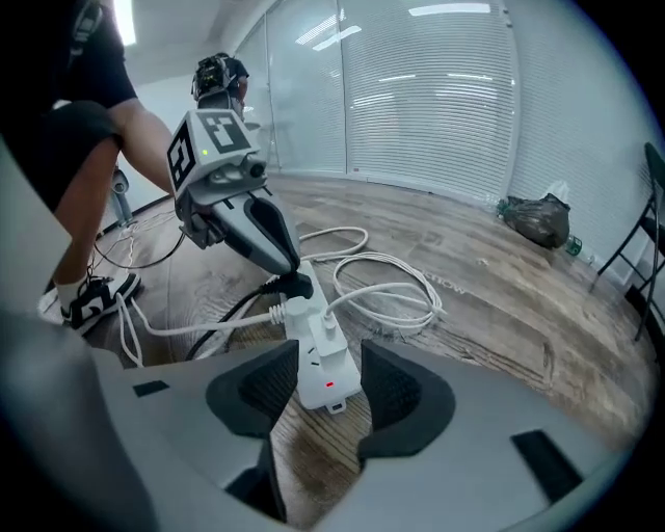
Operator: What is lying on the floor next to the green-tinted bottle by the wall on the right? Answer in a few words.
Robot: a black plastic bag
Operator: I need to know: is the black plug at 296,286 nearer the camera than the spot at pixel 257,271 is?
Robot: yes
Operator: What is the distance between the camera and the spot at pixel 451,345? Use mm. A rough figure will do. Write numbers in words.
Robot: one hundred sixty-four millimetres
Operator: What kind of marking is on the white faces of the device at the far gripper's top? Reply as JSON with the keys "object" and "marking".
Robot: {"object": "device on top of the far gripper", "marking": "black and white square fiducial marker"}
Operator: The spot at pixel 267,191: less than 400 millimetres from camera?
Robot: yes
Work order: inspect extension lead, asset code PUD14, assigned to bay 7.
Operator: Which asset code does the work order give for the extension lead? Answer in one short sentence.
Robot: The asset code is PUD14.
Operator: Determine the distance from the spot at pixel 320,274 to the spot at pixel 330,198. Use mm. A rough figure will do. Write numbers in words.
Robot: five hundred thirty-one millimetres
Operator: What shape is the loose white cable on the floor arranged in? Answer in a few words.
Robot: round loops, like a coil
